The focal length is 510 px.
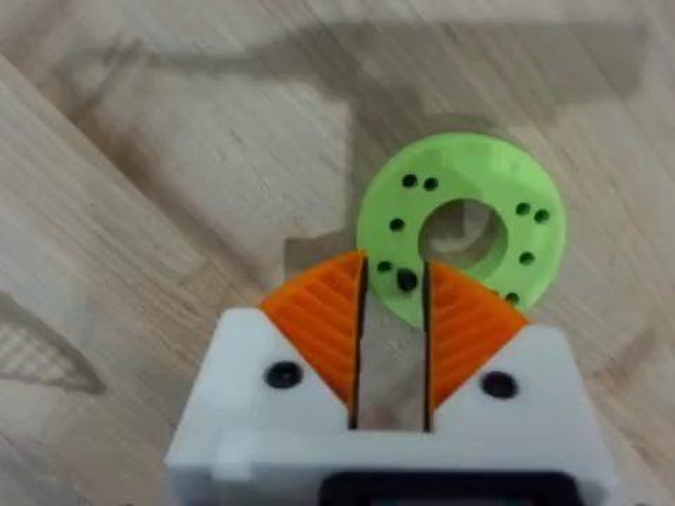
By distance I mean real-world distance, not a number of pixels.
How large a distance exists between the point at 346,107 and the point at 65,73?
0.375 feet

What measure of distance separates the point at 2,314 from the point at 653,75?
0.307m

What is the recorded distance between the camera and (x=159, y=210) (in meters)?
0.231

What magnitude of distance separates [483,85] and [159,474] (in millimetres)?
244

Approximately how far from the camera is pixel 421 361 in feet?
0.814

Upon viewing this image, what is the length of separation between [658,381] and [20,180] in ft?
1.024

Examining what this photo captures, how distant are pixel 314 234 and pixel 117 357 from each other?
0.111m

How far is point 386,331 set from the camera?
9.61 inches

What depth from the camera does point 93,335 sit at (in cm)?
24.8

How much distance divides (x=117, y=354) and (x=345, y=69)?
167 millimetres

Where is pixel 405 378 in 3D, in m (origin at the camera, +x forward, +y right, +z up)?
(0.251, 0.034, -0.062)

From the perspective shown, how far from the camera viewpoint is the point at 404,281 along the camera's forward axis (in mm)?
216

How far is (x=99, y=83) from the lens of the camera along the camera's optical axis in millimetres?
217

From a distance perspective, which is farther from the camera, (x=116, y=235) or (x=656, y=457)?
(x=656, y=457)

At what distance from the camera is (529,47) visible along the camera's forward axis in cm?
20.8

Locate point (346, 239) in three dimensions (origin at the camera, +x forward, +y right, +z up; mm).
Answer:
(232, 4, 6)

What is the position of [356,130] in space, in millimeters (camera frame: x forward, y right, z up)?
(219, 8, 53)

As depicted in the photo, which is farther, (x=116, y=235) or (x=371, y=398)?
(x=371, y=398)

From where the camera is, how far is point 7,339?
0.250 m

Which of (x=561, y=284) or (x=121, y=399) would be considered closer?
(x=561, y=284)

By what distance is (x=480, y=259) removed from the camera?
0.746ft
